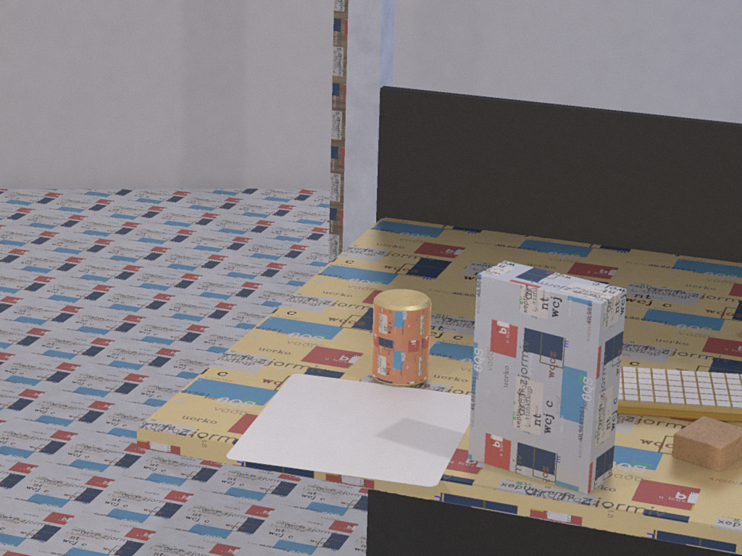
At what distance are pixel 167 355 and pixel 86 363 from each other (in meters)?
0.200

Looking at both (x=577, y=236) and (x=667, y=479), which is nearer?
(x=667, y=479)

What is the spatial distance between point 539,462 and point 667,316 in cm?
60.3

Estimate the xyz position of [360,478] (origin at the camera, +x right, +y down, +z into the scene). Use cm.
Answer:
(-1.2, 23.3, 210.3)

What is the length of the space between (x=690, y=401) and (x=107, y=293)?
9.217 ft

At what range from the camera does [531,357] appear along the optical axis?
6.674 ft

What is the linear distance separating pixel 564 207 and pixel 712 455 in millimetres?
863

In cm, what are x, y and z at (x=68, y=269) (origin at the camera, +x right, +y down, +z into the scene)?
(-83.9, -2.3, 501.5)

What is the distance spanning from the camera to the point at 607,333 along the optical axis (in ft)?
6.540

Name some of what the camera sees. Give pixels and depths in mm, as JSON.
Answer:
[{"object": "can", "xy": [401, 337], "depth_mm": 2295}, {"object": "keyboard", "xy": [680, 394], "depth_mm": 2281}]

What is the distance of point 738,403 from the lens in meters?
2.258

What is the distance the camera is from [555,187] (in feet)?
9.507

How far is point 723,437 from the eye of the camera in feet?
6.975

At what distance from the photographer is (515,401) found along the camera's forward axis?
2062mm

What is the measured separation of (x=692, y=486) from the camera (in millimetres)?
2067

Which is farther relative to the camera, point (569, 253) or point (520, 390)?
point (569, 253)

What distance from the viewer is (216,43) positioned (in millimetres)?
5642

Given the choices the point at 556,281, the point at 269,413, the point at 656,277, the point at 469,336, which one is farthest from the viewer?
the point at 656,277
